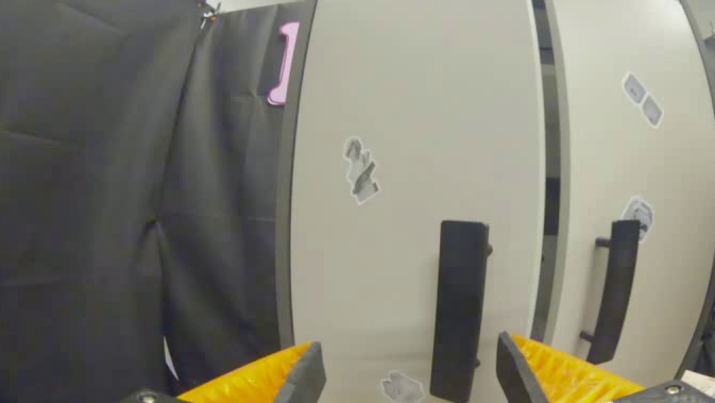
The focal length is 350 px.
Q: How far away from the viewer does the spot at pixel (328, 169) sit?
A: Along the camera's viewing axis, the spot at pixel (328, 169) is 311 mm out.
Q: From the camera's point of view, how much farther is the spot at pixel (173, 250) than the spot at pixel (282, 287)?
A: With the spot at pixel (282, 287) set to zero depth, the spot at pixel (173, 250) sits at 526 mm.
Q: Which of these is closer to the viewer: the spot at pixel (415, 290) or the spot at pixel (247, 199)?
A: Looking at the spot at pixel (415, 290) and the spot at pixel (247, 199), the camera sits closer to the spot at pixel (415, 290).
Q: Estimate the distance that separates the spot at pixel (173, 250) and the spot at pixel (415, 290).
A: Straight-line distance, the spot at pixel (173, 250) to the spot at pixel (415, 290): 888 mm.
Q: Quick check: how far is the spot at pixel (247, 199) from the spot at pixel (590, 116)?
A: The segment joining the spot at pixel (247, 199) and the spot at pixel (590, 116) has a length of 852 mm.
